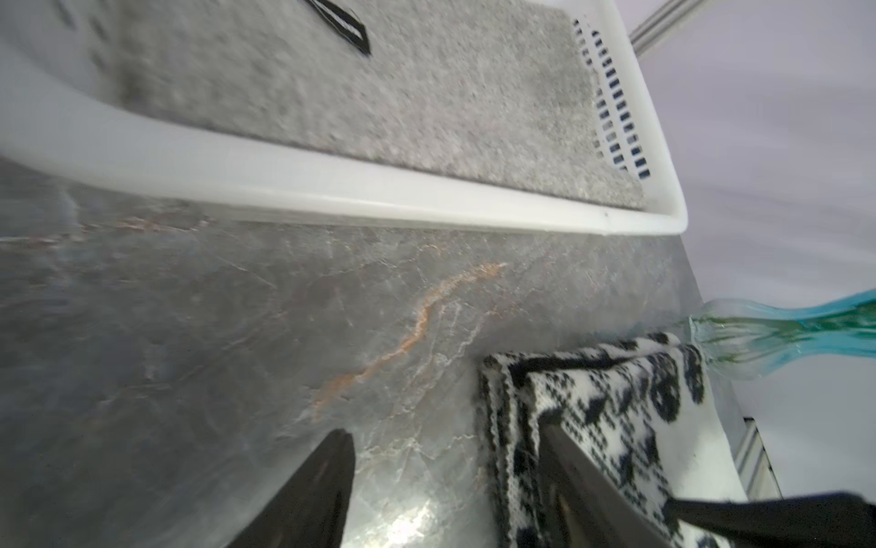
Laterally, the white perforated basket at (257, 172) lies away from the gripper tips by 3.8 centimeters left.
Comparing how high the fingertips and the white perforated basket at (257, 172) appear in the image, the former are lower.
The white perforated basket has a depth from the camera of 6.4 centimeters.
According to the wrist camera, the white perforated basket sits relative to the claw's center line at 7.6 centimeters up.
